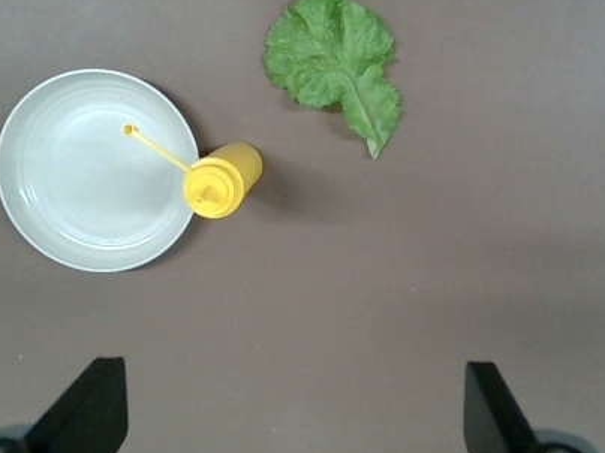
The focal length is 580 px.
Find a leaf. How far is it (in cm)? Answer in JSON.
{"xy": [327, 45], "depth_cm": 56.0}
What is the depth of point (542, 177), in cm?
59.2
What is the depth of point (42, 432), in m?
0.114
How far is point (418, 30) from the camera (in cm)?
57.3
